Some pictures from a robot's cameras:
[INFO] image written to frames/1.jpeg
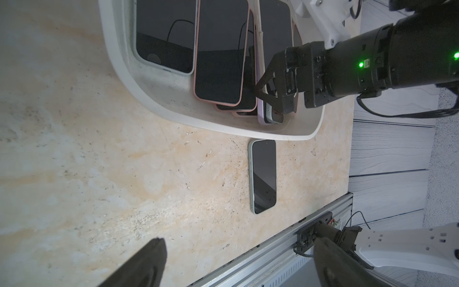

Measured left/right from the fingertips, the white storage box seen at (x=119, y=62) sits nine centimetres to the left.
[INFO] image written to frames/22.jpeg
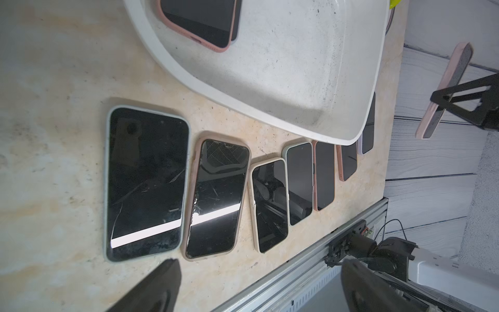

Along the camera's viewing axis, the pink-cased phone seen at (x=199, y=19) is eighteen centimetres out.
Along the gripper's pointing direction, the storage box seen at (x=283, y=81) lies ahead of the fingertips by twenty-four centimetres.
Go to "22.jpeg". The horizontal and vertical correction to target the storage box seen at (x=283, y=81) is five centimetres to the right and seven centimetres up.
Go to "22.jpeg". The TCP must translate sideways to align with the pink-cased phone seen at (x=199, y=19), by six centimetres to the left.
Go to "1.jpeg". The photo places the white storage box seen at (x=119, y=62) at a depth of thirteen centimetres.
